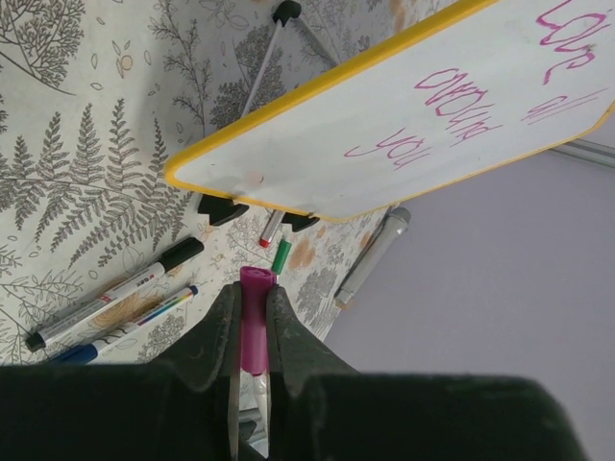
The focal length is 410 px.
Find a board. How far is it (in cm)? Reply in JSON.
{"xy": [497, 81], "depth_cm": 23.1}
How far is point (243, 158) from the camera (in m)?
0.245
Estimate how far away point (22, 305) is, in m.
0.228
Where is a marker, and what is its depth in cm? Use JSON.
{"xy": [188, 247], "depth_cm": 32.0}
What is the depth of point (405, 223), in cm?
80.4
